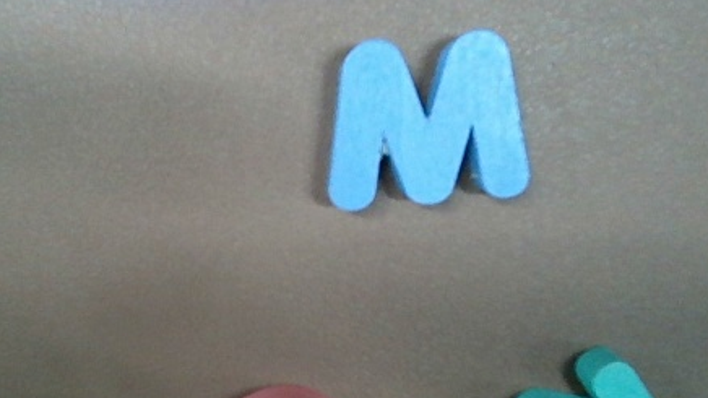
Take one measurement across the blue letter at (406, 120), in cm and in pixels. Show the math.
Actual span ≈ 3.4 cm
Edges: (336, 127), (518, 111)
Span in pixels = √((518 - 336)² + (127 - 111)²) = 183 px
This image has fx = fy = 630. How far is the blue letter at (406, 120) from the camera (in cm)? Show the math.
Depth = focal length · actual span / span in pixels = 630 · 3.4 / 183 = 11.7 cm
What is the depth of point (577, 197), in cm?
12.8
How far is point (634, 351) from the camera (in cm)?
13.6
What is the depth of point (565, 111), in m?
0.124
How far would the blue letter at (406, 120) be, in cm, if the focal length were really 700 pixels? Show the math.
Depth = focal length · actual span / span in pixels = 700 · 3.4 / 183 = 13.0 cm
